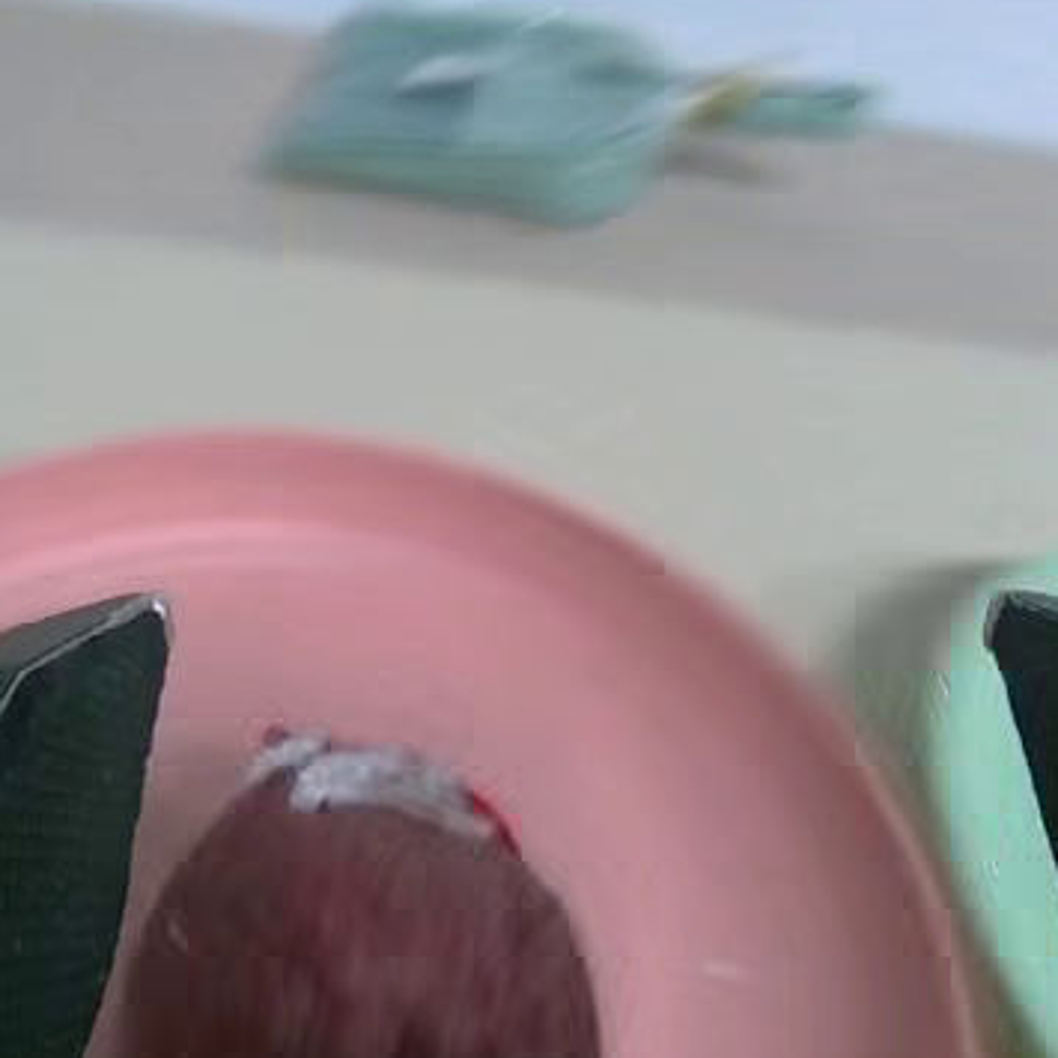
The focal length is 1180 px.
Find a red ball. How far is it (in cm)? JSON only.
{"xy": [365, 1026], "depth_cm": 12.1}
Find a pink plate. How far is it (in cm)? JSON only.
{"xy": [377, 594], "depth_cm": 22.6}
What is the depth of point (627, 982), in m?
0.18
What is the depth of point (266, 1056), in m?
0.12
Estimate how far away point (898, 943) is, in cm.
17.6
